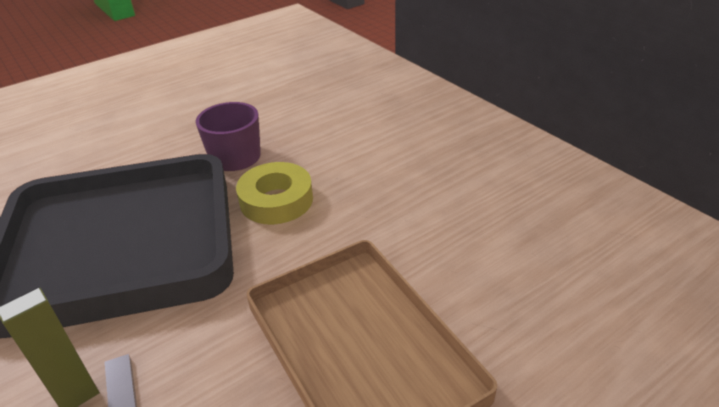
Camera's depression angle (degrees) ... 39°
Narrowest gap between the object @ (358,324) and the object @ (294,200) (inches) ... 2.6 in
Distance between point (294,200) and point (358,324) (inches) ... 5.1 in
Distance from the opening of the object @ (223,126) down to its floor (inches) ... 1.7 in
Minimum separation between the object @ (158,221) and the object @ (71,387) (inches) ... 2.0 in
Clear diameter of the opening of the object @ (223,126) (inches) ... 2.0 in
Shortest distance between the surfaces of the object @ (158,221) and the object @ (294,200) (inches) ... 0.4 in
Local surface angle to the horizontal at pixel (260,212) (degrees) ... 90°
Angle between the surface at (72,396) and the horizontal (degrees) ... 90°
